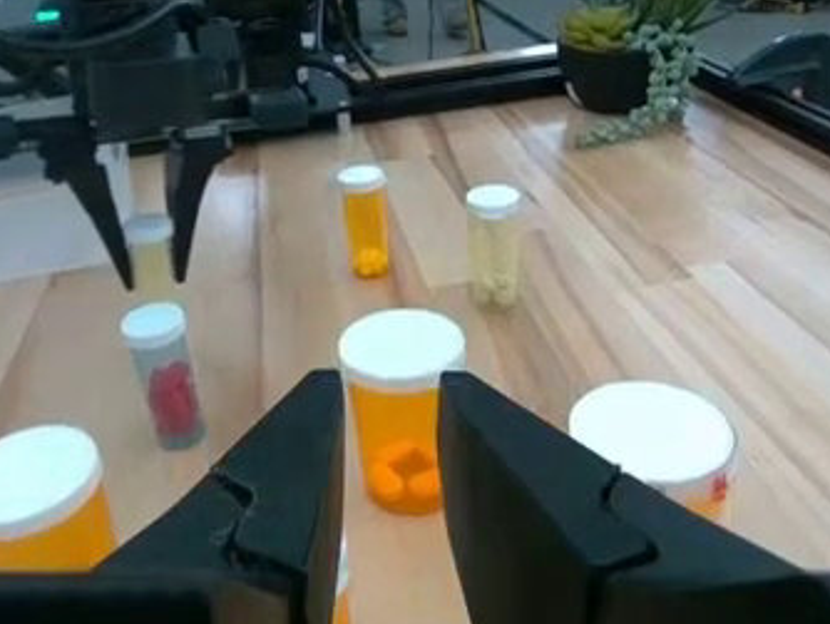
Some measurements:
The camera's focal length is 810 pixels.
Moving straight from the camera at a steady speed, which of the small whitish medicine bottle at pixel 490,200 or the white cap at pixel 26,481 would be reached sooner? the white cap
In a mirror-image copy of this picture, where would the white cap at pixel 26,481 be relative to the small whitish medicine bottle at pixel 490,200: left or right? right
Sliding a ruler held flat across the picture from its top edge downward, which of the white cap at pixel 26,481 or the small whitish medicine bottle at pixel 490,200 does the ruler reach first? the small whitish medicine bottle
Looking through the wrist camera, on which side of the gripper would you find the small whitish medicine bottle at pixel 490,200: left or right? right
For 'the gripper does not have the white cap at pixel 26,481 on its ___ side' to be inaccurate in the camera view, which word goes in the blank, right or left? left
